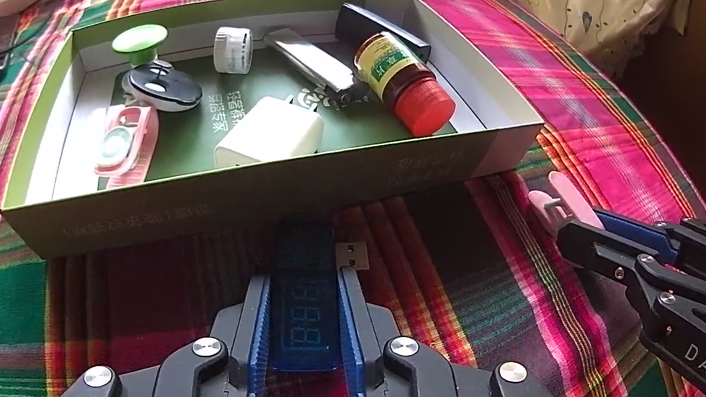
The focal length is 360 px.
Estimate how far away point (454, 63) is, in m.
0.207
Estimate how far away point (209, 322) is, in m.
0.119
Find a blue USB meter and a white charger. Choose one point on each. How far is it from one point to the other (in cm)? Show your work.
Blue USB meter: pixel (306, 319), depth ≈ 11.3 cm
White charger: pixel (276, 130), depth ≈ 14.7 cm
Difference across the image ≈ 6.8 cm
Depth difference = 14.7 - 11.3 = 3.4 cm
Straight-line distance = √(difference across the image² + depth difference²) = √(6.8² + 3.4²) = 7.6 cm
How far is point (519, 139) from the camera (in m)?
0.150
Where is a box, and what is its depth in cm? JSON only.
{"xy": [56, 206], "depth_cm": 10.3}
